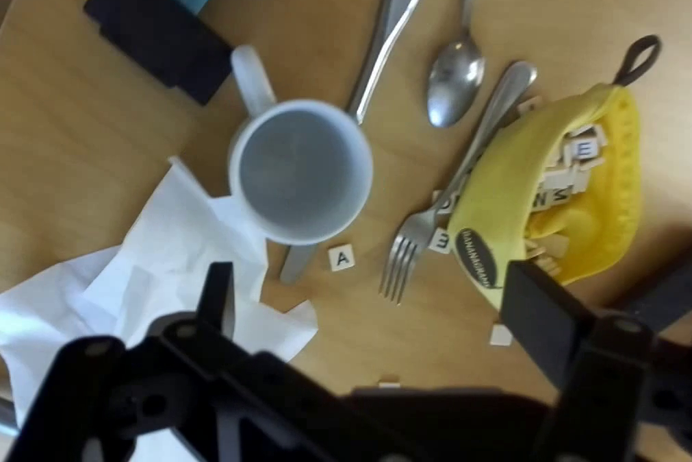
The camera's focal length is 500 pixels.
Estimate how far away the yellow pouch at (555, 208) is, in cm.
39.5
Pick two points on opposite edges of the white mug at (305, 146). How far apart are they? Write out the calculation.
Actual size ≈ 7.8 cm
Endpoints: (231, 144), (369, 148)
Size in the image = sqrt((369 - 231)^2 + (148 - 144)^2) = 138 px
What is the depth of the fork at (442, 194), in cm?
38.9
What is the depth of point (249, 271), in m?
0.38
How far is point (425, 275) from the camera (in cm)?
41.7
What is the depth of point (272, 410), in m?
0.08
